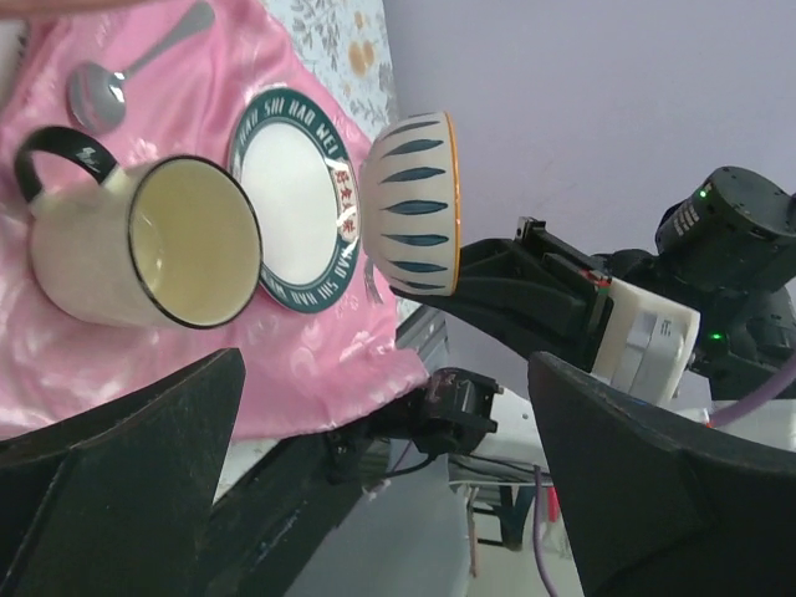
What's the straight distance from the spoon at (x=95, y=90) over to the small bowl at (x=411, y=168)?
7.1 in
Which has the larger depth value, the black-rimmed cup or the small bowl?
the black-rimmed cup
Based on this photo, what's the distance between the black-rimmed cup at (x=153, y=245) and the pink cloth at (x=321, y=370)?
8.8 in
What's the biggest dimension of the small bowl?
3.7 in
